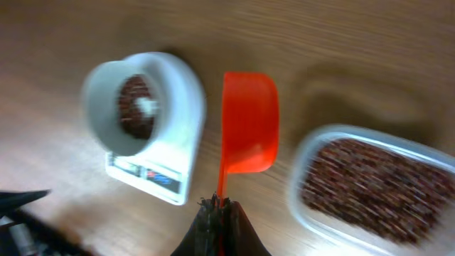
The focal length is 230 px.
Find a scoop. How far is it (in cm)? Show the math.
Position in the image: (250, 95)
Endpoints: (222, 136), (277, 139)
Span in pixels = √((277 − 222)² + (139 − 136)²) = 55 px
True span ≈ 2.7 cm
Depth = focal length × true span / span in pixels = 230 × 2.7 / 55 = 11.3 cm
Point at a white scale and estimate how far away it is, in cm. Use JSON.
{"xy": [157, 171], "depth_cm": 36.3}
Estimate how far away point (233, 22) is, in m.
0.307
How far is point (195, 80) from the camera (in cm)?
32.3
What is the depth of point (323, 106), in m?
0.286
